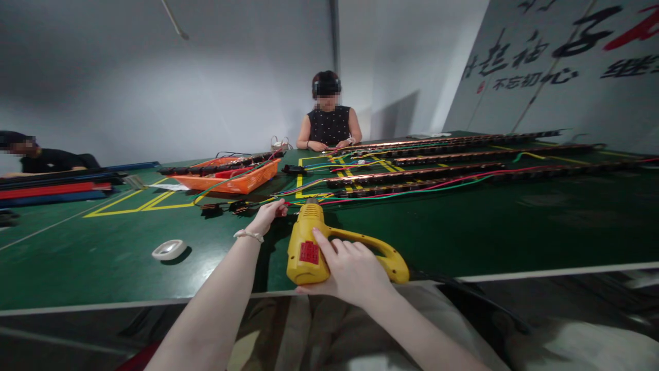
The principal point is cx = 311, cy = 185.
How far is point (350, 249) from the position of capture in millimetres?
259

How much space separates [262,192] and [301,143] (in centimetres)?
80.8

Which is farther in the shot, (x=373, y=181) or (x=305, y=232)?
(x=373, y=181)

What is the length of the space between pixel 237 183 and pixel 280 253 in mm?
360

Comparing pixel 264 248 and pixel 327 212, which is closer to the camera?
pixel 264 248

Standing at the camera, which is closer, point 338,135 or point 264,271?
point 264,271

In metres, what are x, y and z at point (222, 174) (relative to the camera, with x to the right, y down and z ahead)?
(-0.350, -0.058, 0.652)

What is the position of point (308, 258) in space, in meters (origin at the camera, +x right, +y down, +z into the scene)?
(-0.005, 0.139, 0.240)

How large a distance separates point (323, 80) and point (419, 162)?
0.851m

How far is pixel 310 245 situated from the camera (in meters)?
0.256

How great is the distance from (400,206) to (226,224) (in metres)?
0.470

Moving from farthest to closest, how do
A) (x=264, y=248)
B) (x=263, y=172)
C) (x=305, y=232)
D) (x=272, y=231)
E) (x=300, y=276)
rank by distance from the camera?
(x=263, y=172)
(x=272, y=231)
(x=264, y=248)
(x=305, y=232)
(x=300, y=276)

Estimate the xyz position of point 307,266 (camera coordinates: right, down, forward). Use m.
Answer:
(-0.006, 0.149, 0.228)

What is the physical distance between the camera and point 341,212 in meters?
0.440

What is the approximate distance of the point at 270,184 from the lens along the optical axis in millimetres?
695

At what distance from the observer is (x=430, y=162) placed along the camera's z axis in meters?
0.698

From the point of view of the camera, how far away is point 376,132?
107.58 inches

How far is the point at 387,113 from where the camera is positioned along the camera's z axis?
102.11 inches

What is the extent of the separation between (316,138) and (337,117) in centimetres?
24.8

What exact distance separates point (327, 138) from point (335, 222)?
1059 millimetres

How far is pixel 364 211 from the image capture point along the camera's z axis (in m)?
0.429

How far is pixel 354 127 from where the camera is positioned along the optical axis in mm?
1242

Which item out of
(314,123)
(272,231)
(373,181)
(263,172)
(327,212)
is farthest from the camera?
(314,123)
